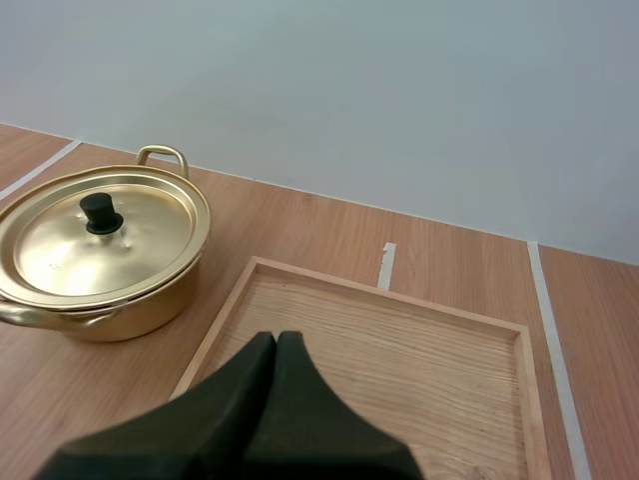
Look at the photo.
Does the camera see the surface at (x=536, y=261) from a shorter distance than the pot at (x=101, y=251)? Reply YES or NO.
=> NO
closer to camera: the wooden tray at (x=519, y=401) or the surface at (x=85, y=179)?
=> the wooden tray at (x=519, y=401)
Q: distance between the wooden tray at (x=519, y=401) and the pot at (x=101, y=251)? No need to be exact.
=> 35 cm
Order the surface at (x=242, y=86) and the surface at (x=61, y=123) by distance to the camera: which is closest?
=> the surface at (x=242, y=86)
